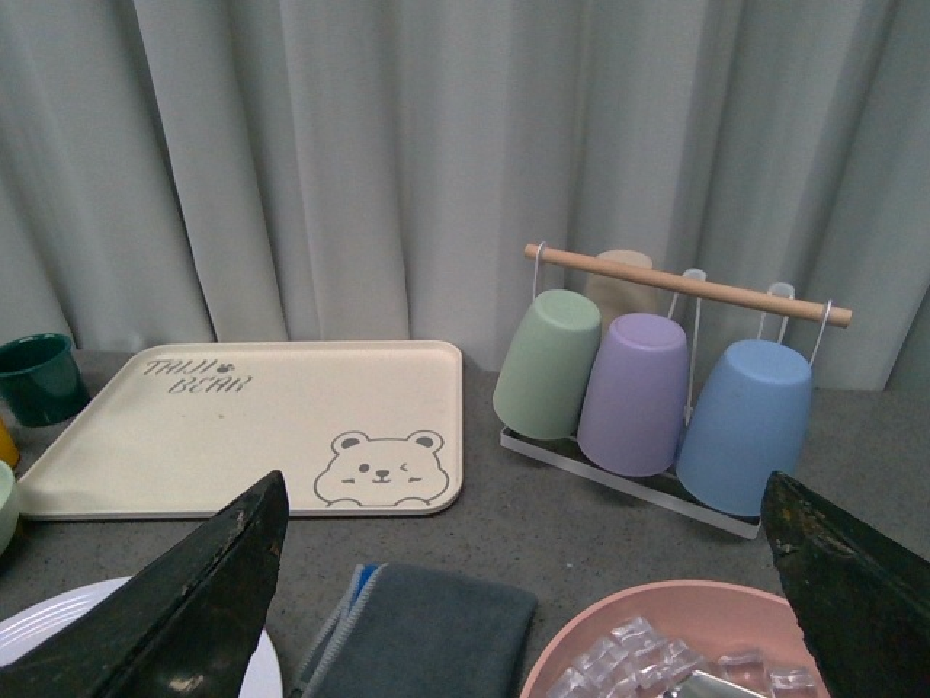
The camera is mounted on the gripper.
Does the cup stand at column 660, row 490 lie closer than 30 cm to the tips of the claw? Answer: nope
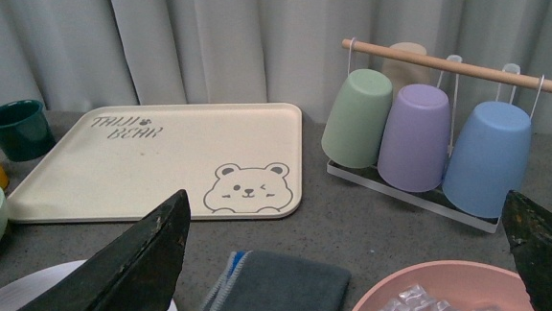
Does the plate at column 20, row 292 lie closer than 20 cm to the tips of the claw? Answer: nope
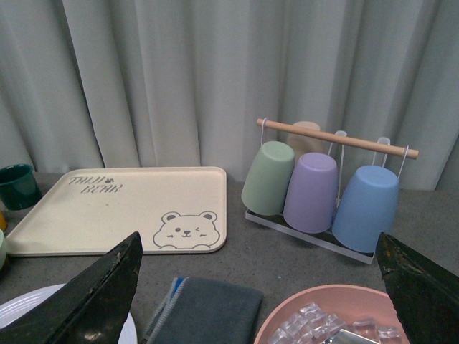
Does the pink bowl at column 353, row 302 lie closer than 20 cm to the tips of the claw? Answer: nope
